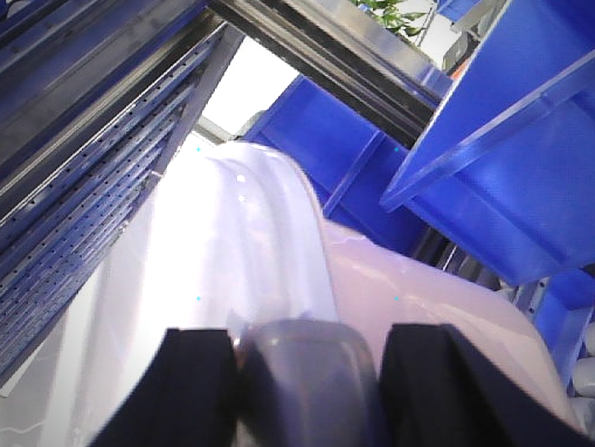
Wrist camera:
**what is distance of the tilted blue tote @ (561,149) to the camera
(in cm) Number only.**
45.2

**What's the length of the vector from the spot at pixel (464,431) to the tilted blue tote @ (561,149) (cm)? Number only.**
42.1

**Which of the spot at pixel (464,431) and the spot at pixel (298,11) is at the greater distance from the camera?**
spot at pixel (298,11)

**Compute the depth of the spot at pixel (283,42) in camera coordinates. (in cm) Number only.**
84.5

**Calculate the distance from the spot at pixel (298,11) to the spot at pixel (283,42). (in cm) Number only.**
4.9

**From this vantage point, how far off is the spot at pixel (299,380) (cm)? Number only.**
9.7

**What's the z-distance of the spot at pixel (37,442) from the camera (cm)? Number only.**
18.2

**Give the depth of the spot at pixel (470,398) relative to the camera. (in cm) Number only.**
8.8

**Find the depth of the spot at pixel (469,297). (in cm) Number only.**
18.1

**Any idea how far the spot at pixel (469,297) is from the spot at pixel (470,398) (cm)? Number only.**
9.7

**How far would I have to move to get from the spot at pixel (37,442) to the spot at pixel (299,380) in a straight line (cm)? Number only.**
12.4

